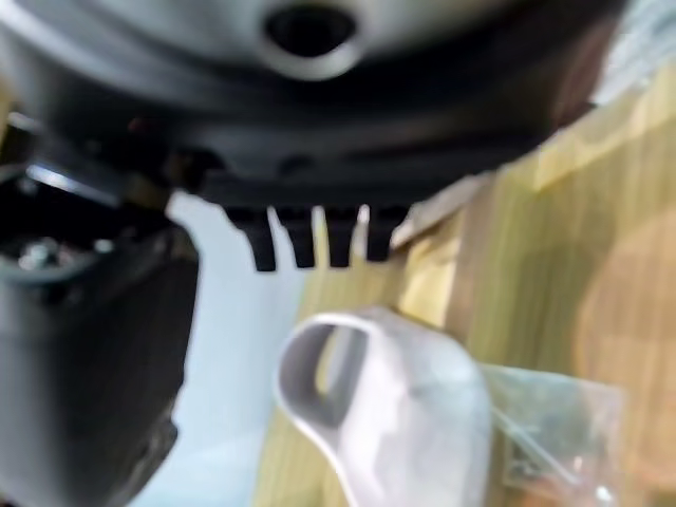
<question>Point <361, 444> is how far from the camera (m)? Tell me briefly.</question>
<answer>0.155 meters.</answer>
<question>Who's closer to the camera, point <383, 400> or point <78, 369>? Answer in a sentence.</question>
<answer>It's point <78, 369>.</answer>
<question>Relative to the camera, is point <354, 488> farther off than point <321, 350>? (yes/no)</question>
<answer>No</answer>
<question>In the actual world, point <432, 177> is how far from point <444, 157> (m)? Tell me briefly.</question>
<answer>Close to 0.006 meters.</answer>
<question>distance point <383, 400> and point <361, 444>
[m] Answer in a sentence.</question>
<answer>It comes to 0.031 meters.</answer>
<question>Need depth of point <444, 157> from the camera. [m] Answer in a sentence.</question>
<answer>It's 0.056 meters away.</answer>
